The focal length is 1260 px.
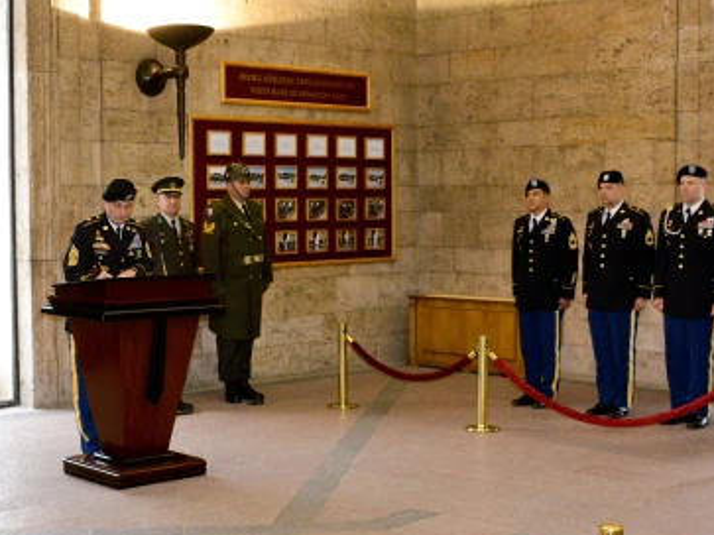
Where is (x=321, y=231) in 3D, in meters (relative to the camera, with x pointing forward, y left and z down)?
(11.09, 0.32, -0.32)

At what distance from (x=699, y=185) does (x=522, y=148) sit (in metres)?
2.66

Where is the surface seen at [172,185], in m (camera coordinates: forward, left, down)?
(8.96, 1.32, -0.58)

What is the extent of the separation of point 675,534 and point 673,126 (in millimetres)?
4889

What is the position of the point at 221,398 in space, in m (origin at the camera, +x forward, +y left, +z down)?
(9.83, 1.07, 1.03)

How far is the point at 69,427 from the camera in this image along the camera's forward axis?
8.41 m

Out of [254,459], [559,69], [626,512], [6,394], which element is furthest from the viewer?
[559,69]

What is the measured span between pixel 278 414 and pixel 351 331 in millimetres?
2381

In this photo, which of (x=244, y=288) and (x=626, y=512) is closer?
(x=626, y=512)

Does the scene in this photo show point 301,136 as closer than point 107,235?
No

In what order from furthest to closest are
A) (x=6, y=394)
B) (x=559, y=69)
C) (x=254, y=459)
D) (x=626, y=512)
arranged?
(x=559, y=69) → (x=6, y=394) → (x=254, y=459) → (x=626, y=512)

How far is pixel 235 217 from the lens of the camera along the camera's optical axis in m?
9.40

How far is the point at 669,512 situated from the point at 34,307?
15.6 feet

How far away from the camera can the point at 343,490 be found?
667 centimetres

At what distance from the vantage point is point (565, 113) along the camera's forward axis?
10783mm

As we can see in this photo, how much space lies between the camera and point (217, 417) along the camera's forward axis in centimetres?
891

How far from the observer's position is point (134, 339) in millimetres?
6554

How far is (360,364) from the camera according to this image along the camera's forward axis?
11.4 metres

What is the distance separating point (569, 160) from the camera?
10782 mm

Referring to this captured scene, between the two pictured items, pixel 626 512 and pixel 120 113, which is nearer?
pixel 626 512

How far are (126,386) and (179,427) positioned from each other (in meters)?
1.96

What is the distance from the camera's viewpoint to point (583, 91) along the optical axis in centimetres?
1067

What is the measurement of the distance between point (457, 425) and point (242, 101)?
3376 millimetres
